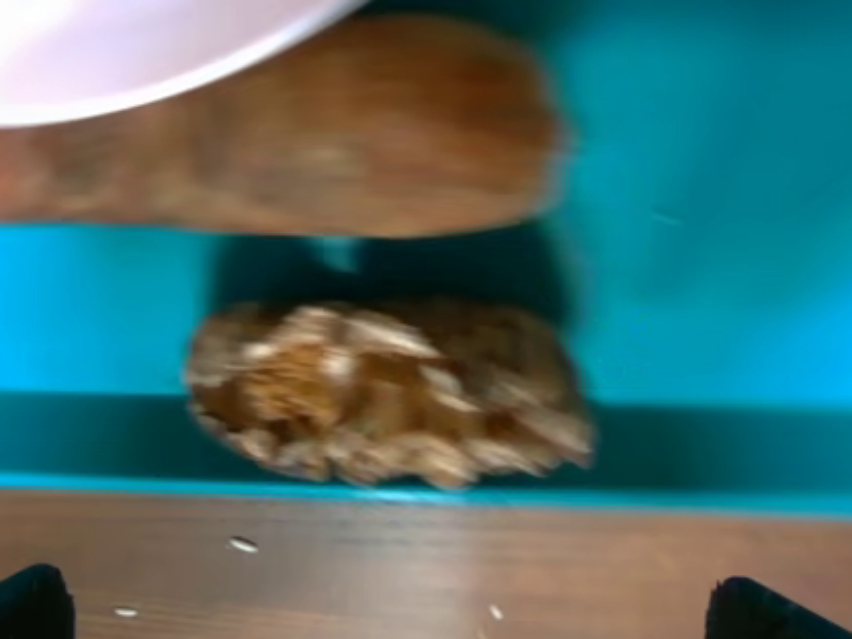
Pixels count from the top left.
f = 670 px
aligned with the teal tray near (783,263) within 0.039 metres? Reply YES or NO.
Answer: NO
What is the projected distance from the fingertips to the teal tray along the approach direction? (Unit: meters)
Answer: 0.035 metres
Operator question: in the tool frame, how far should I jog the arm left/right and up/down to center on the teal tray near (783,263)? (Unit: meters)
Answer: 0.065 metres to the right / 0.040 metres up
